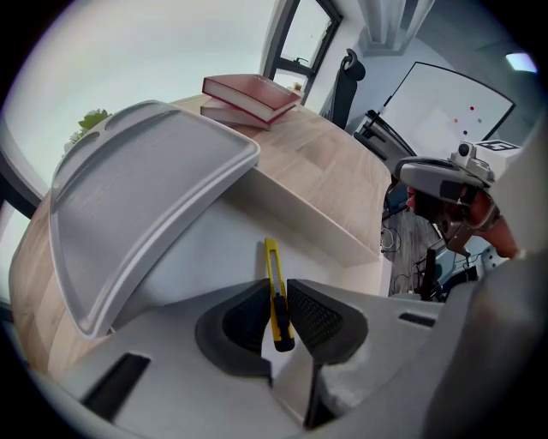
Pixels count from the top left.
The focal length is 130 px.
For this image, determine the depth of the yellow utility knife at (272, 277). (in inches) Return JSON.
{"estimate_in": 4.5}
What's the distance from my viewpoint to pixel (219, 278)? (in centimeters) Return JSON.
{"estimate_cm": 11.0}
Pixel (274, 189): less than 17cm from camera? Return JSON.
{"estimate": true}
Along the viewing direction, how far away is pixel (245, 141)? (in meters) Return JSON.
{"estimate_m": 0.109}
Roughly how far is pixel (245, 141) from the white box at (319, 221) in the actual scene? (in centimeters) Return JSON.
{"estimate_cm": 10.3}
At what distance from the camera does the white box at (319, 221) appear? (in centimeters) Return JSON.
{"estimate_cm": 11.9}
